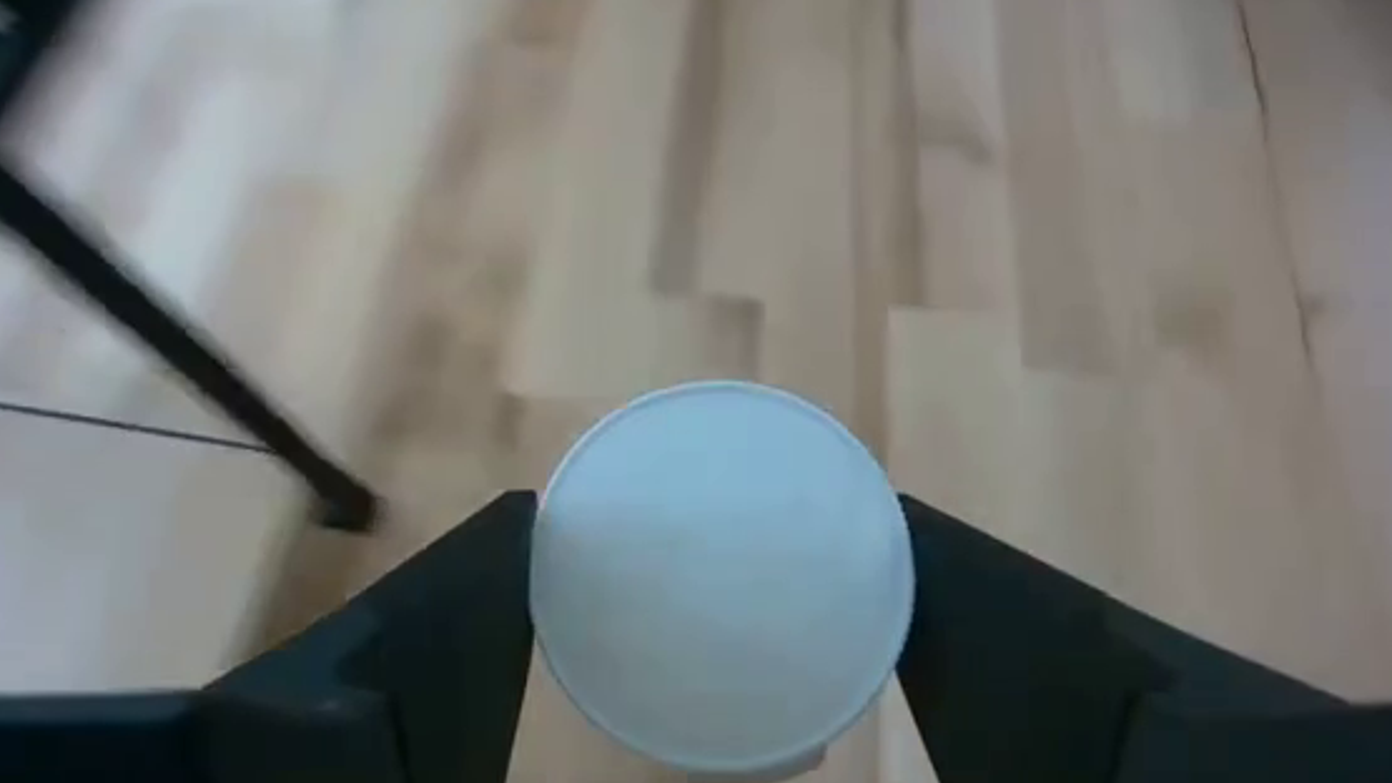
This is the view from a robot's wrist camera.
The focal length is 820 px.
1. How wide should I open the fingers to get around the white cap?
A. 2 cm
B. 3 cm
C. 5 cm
C
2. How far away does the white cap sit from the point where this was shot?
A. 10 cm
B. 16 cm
A
